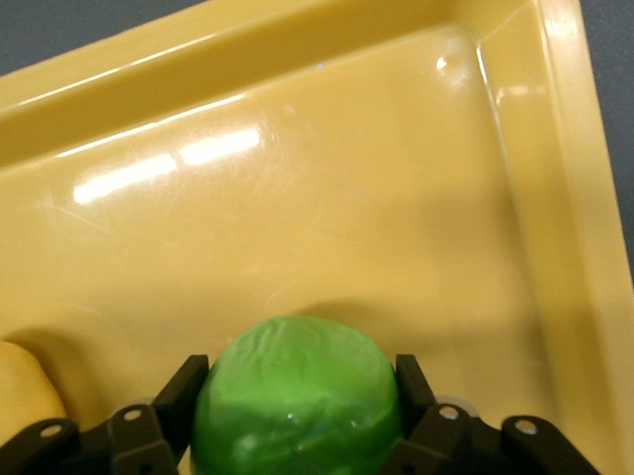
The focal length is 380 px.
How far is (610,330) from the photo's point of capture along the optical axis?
0.14m

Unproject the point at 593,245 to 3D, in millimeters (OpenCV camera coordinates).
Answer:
(100, 2, 138)

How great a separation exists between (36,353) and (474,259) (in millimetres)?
223

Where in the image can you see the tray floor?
(346, 198)

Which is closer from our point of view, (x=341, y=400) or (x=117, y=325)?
(x=341, y=400)

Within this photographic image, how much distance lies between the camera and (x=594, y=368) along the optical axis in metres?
0.15

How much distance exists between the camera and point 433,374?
177mm

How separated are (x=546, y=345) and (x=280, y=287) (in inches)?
4.78

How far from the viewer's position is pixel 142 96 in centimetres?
16.2

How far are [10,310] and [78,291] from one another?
0.04m

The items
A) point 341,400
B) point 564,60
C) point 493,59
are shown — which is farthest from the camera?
point 493,59

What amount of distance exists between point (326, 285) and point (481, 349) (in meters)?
0.08

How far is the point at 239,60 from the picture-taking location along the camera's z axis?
0.514 feet

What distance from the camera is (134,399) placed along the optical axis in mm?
195

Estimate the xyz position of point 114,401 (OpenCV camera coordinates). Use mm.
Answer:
(-106, 84, 197)

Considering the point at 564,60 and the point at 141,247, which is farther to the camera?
the point at 141,247

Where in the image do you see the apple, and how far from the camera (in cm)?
(297,395), 10.8 cm

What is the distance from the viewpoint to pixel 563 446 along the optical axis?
0.307 ft

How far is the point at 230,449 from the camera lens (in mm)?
105
